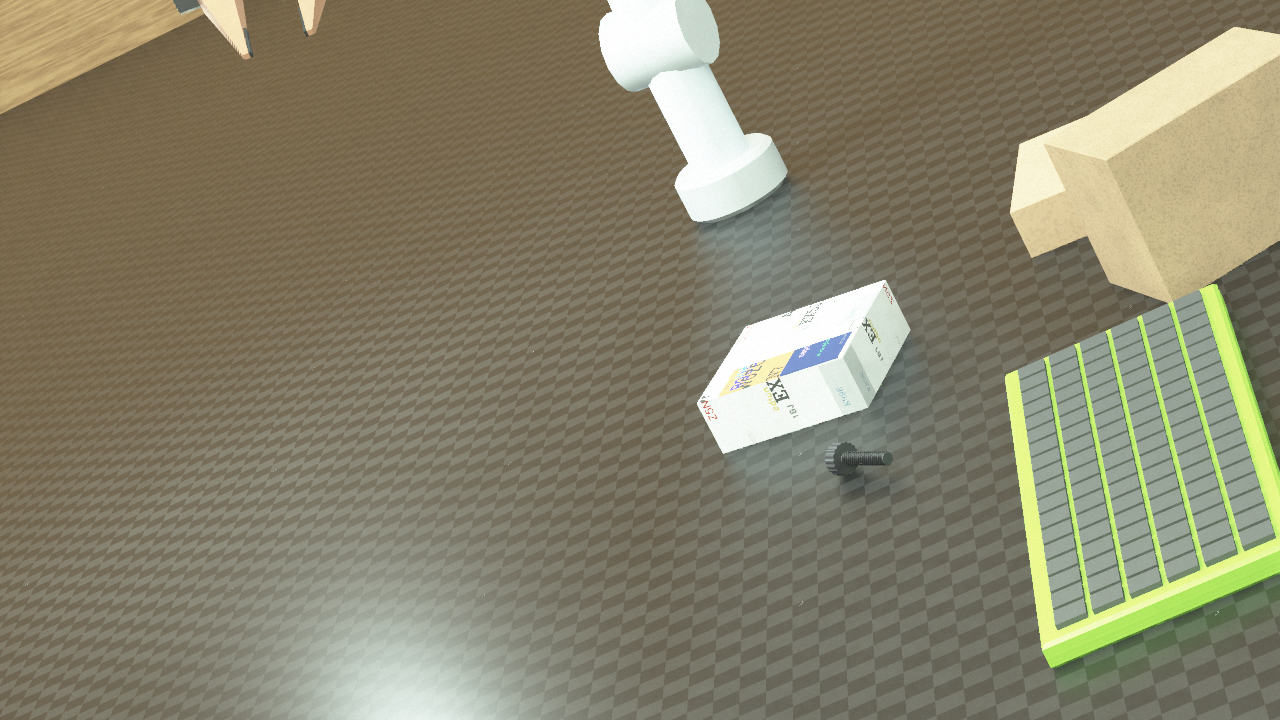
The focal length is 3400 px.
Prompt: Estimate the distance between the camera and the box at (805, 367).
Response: approx. 2.03 meters

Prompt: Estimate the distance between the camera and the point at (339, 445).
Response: approx. 2.47 meters

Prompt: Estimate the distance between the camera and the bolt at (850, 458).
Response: approx. 1.94 meters

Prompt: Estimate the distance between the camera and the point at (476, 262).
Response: approx. 2.74 meters

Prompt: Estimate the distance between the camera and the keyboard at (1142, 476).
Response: approx. 1.72 meters

